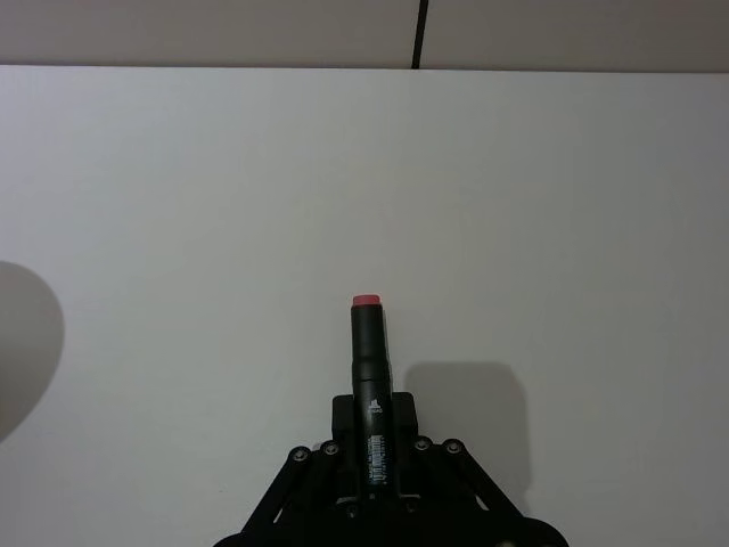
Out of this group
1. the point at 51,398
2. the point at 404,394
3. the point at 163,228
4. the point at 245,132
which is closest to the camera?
the point at 404,394

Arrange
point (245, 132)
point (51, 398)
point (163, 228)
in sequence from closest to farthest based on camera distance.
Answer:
point (51, 398)
point (163, 228)
point (245, 132)

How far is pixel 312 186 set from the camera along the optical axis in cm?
22.6

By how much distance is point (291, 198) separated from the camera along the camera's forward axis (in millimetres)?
224

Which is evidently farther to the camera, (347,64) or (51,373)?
(347,64)

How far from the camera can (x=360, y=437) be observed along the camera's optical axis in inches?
6.05

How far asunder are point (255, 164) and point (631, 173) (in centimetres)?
19.3

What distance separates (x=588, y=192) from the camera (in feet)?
0.737

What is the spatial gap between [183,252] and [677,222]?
0.791 ft

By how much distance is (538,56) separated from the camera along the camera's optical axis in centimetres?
25.5

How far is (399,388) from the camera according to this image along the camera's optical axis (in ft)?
0.621

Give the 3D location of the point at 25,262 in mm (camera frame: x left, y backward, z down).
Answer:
(159, -211, -5)

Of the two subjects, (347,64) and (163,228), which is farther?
(347,64)

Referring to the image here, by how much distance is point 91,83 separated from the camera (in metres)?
0.252

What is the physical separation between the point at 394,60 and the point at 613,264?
16.3 cm

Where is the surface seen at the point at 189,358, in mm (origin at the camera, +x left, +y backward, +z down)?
(75, -195, 37)

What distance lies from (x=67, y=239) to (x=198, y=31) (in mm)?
131

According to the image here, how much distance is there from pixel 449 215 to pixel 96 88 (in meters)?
0.210

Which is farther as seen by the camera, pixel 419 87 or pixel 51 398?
pixel 419 87

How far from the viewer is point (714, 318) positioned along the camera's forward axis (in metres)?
0.201

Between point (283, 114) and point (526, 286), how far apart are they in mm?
155

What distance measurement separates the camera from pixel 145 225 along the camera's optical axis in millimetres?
219

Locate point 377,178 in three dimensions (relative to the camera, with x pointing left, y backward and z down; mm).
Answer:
(-8, -227, -48)
